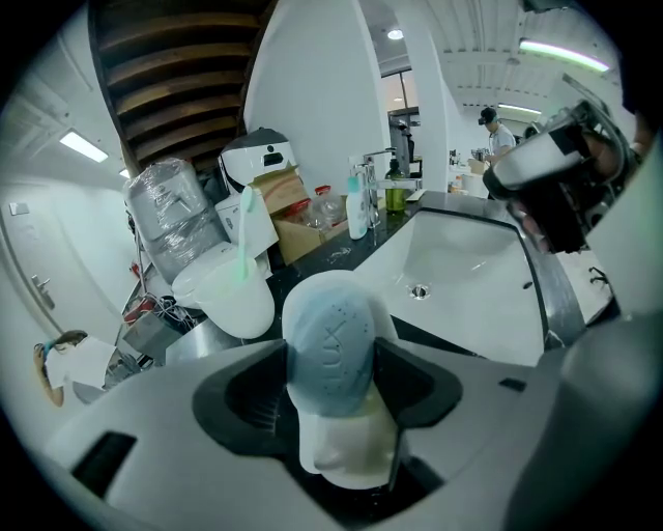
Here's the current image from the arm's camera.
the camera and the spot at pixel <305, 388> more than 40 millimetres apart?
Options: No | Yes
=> Yes
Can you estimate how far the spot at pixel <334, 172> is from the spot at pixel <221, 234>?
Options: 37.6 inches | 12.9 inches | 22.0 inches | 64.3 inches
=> 37.6 inches
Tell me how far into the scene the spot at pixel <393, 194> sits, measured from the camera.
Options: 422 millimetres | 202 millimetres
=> 422 millimetres
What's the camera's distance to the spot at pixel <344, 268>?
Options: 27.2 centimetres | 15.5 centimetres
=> 27.2 centimetres
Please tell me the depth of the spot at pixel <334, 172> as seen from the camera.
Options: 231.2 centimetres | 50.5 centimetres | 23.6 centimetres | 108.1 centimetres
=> 108.1 centimetres
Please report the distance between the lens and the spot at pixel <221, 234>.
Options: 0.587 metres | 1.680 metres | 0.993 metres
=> 0.993 metres
